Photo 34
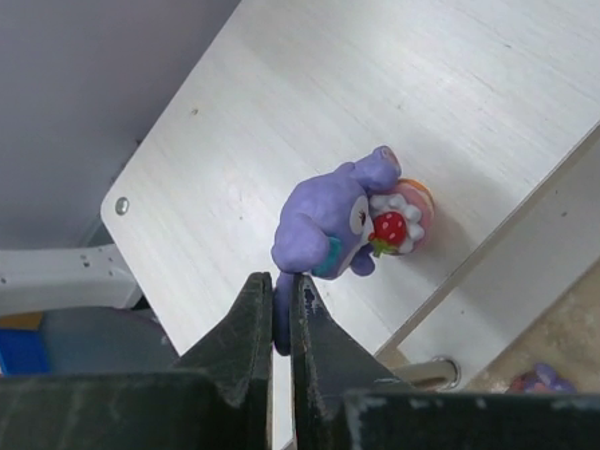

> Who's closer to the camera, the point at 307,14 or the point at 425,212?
The point at 425,212.
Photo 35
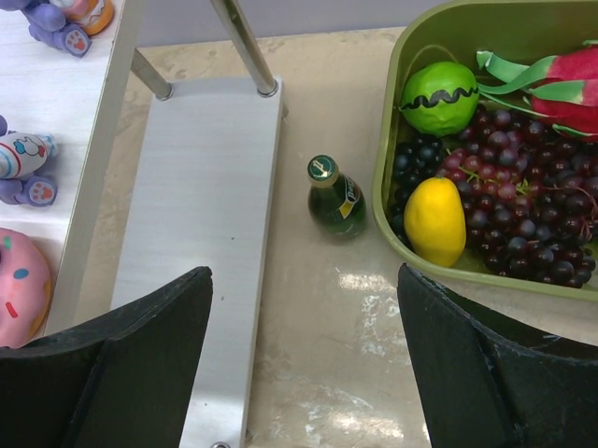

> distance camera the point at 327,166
32.7 centimetres.
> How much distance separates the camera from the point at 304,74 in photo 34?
26.9 centimetres.
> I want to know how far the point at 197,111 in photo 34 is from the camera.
30.7 centimetres.
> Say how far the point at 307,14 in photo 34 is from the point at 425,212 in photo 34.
13.9 centimetres.
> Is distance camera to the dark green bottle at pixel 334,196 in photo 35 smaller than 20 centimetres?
No.
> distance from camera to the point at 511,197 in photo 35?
40.8 centimetres.
